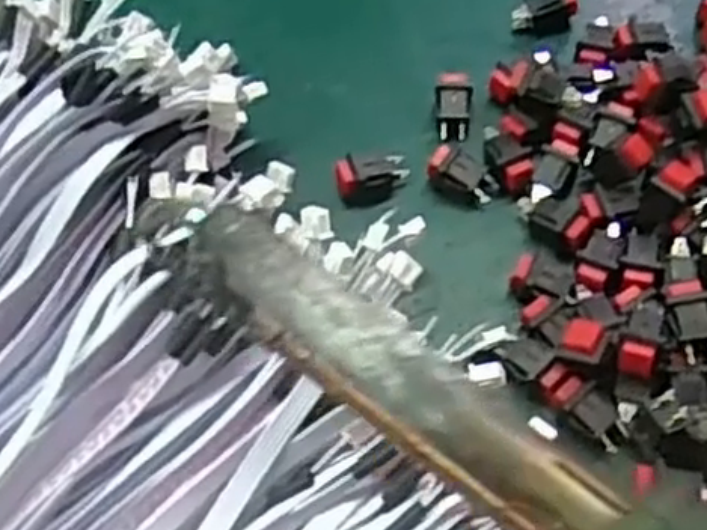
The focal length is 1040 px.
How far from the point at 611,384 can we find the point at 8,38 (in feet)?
0.763

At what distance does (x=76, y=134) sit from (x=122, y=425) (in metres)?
0.094

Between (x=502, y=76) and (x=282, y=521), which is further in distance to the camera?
(x=502, y=76)

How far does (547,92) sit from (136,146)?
5.54 inches

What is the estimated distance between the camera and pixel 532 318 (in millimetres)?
332

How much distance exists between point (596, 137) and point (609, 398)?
9.9 cm

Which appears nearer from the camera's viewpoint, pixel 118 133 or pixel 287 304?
pixel 287 304

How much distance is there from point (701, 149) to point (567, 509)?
0.770 feet

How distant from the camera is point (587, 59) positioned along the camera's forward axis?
0.381 m

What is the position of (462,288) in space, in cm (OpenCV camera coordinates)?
(3.7, 0.8, 35.0)

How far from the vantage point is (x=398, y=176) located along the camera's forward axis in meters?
0.368

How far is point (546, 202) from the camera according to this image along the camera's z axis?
353 millimetres

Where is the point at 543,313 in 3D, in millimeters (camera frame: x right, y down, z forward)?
(61, 16, 331)

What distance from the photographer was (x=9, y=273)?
32.1 centimetres

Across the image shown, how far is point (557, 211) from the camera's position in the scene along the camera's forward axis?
1.146 ft

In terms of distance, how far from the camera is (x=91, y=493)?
29.6cm

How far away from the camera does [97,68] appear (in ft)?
1.027

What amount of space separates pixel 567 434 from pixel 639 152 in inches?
3.87

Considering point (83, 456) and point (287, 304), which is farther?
point (83, 456)

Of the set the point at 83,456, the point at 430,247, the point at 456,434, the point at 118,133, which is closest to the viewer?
the point at 456,434

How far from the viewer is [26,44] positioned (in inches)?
14.32

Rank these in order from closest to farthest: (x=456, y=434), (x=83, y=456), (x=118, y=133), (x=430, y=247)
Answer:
(x=456, y=434) → (x=83, y=456) → (x=118, y=133) → (x=430, y=247)

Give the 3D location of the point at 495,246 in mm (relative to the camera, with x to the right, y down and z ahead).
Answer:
(50, -7, 362)
